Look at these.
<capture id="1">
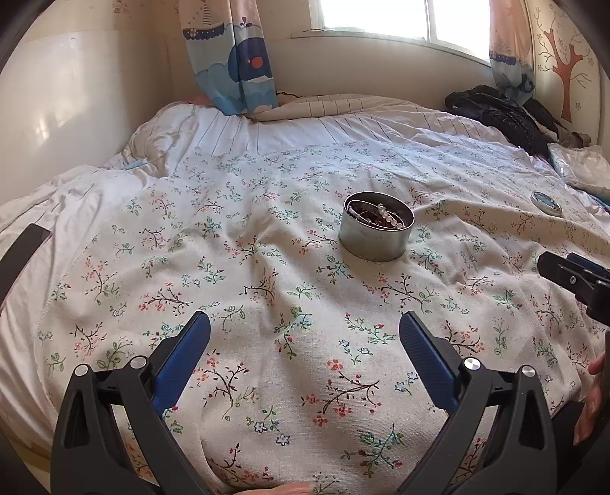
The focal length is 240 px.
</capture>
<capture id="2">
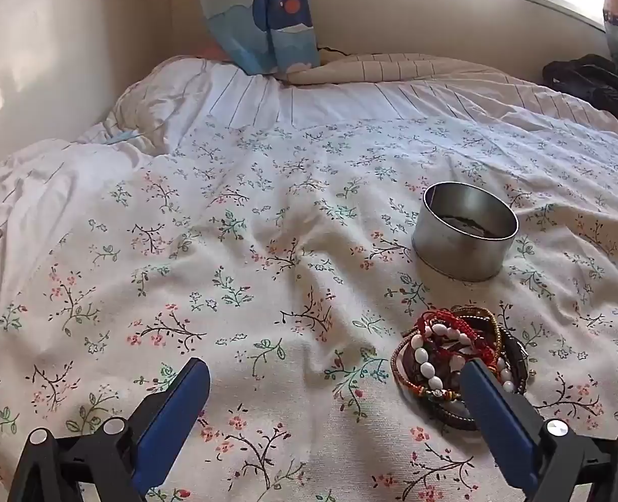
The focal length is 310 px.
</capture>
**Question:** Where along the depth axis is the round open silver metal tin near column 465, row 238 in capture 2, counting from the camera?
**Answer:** 23.4 centimetres.

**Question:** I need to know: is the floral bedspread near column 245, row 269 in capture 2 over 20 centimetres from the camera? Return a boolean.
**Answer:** True

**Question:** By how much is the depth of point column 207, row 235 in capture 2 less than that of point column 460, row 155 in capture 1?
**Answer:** 22.4 centimetres.

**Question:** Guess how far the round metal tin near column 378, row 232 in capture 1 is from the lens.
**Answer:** 26.5 centimetres.

